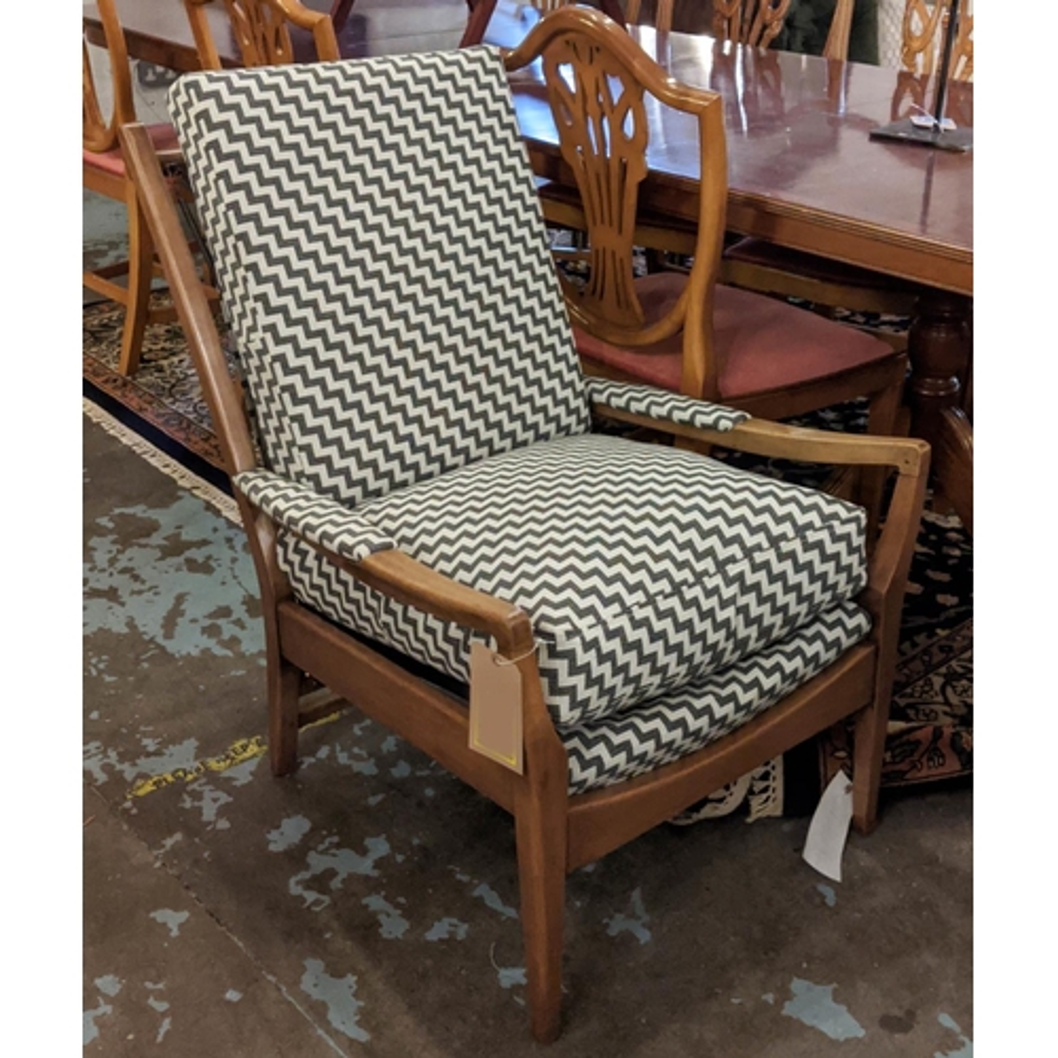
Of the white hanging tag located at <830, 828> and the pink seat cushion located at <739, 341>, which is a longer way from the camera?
The pink seat cushion, I'd say.

